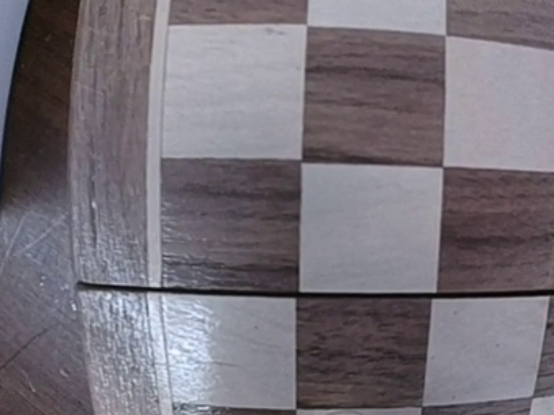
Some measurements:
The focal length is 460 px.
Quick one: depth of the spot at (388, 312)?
9.9 cm
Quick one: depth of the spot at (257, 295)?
10.1 cm
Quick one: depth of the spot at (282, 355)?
10.2 cm
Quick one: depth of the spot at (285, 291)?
10.0 cm
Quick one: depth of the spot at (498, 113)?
9.3 cm
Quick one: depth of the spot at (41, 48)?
12.4 cm
